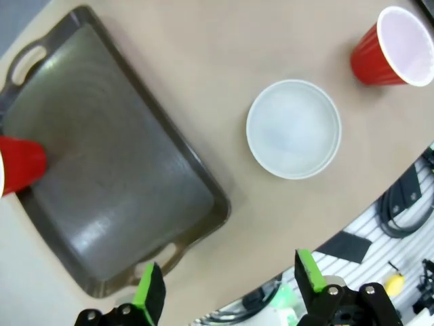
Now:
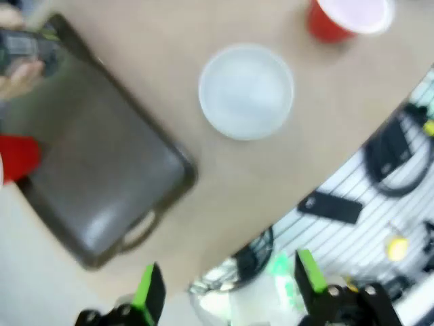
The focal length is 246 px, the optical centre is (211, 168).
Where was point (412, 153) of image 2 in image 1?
[420, 195]
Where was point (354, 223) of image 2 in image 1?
[360, 260]
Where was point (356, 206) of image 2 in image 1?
[364, 245]
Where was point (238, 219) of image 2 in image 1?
[262, 257]
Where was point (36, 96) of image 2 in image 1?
[51, 98]
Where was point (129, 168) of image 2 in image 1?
[152, 195]
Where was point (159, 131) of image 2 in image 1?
[192, 159]
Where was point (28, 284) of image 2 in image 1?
[17, 299]
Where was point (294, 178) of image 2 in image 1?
[324, 219]
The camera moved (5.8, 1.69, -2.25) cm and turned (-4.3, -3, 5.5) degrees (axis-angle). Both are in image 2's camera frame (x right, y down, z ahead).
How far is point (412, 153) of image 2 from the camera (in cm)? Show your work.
Same point in image 1: (420, 195)
Lens distortion: too large to triangulate
Depth ≈ 42.8 cm
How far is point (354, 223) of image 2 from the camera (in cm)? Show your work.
Same point in image 1: (360, 260)
Lens distortion: too large to triangulate
Depth ≈ 47.0 cm
